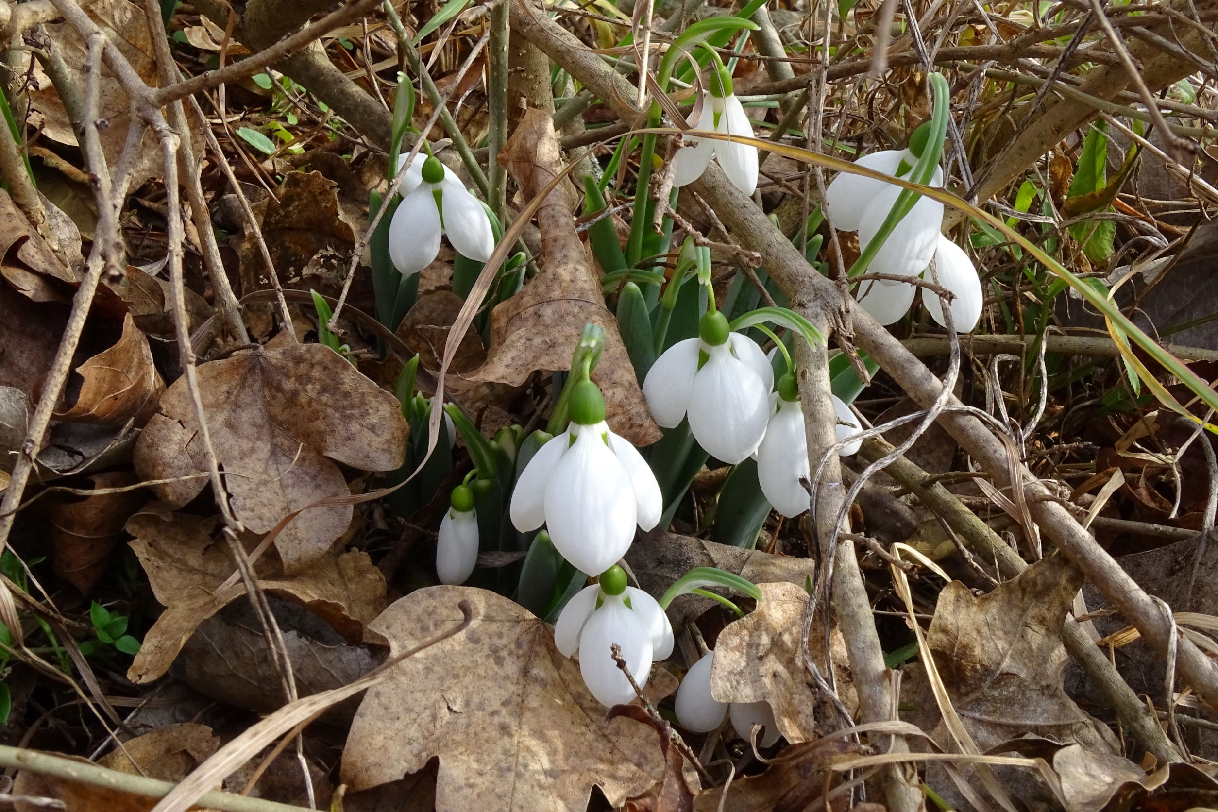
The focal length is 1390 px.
The camera sees the large dead leaf at 560,295 at a depth of 0.268 m.
Between the large dead leaf at 560,295 and the sunlit white petal at 590,504, the distance is 0.064 m.
